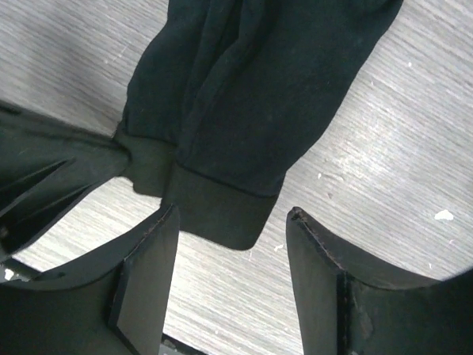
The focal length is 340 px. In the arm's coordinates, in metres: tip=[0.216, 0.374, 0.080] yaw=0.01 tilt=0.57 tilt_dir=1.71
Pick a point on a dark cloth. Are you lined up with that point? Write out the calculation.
Dark cloth: at (261, 48)
Spot straight below the gripper: (237, 181)
Offset right in the picture ≈ 0.012 m
Offset up in the picture ≈ 0.070 m
Picture right, in the arm's axes = (cos(yaw), sin(yaw)) = (cos(0.01), sin(0.01)) = (1.000, 0.010)
Picture up, in the arm's axes = (-sin(yaw), cos(yaw)) = (-0.010, 1.000)
Move = offset right · picture right + offset up · picture up = 0.012 · (1.000, 0.010) + 0.070 · (-0.010, 1.000) = (0.011, 0.070) m
Goal = tip + move = (0.216, 0.374) + (0.011, 0.070) = (0.227, 0.444) m
Length of the move = √(0.011² + 0.070²) = 0.071 m
Lined up (within 0.02 m)? 0.071 ≥ 0.02, so no
